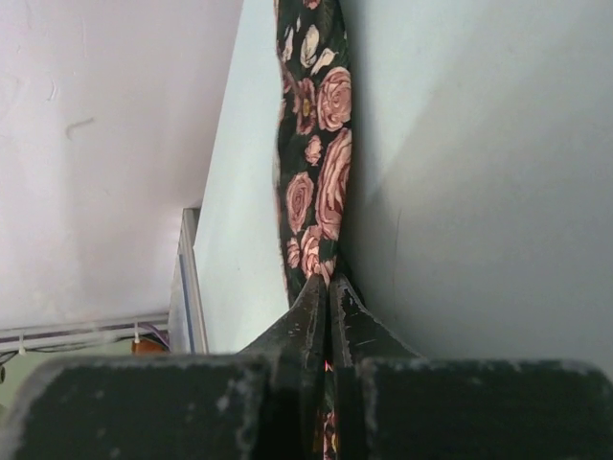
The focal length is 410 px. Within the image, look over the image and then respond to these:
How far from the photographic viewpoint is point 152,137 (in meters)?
0.456

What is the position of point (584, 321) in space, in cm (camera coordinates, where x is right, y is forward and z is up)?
(5.2, 7.4, -1.7)

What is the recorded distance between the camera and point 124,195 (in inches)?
20.21

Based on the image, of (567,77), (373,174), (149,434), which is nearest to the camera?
(149,434)

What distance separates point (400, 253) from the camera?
0.126 meters

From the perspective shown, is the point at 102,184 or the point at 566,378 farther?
the point at 102,184

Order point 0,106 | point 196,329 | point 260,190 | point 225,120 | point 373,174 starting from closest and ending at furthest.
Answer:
point 373,174, point 260,190, point 225,120, point 0,106, point 196,329

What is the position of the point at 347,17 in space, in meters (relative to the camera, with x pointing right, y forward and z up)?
(0.015, 0.154, 0.080)

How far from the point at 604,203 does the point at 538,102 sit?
0.082 feet

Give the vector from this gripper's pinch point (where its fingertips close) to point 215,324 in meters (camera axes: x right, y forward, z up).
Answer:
(-0.092, 0.240, -0.070)

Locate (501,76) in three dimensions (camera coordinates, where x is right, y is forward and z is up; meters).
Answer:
(0.044, 0.090, 0.035)

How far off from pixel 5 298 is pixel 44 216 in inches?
7.48

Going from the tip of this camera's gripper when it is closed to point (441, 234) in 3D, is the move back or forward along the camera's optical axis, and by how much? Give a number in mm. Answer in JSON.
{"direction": "back", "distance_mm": 40}

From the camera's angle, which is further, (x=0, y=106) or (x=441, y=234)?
(x=0, y=106)

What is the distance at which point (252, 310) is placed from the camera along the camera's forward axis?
27.3 centimetres

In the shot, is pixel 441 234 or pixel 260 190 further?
pixel 260 190

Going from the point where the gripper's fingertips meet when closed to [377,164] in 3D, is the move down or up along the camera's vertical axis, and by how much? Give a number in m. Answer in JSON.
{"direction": "up", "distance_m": 0.040}

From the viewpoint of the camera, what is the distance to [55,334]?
0.696 metres

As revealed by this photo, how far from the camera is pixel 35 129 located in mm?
414

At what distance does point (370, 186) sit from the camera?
0.141 metres

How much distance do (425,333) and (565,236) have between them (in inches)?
2.00

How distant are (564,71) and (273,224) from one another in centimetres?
17.2

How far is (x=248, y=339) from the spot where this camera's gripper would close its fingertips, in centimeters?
15.4

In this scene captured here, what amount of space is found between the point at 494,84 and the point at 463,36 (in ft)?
0.058

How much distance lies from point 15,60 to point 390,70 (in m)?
0.367

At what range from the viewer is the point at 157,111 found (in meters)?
0.432

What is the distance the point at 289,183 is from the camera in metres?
0.172
